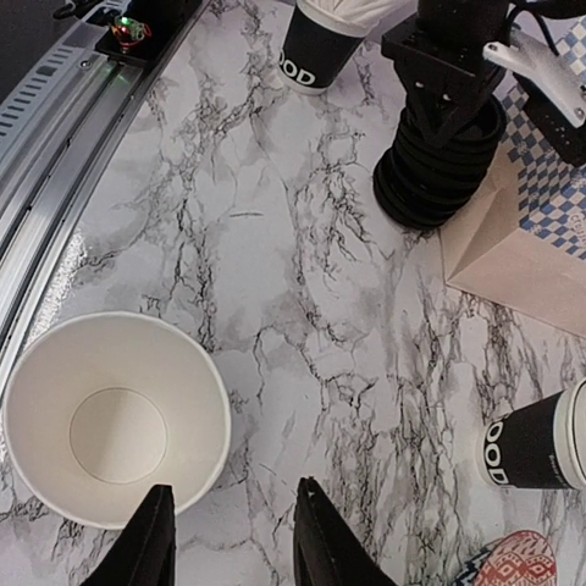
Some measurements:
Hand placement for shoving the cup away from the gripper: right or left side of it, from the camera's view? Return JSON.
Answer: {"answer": "right"}
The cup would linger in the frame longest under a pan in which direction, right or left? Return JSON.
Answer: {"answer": "left"}
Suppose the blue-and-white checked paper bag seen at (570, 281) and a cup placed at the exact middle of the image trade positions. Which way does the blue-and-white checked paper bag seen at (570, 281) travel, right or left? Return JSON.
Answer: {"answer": "left"}
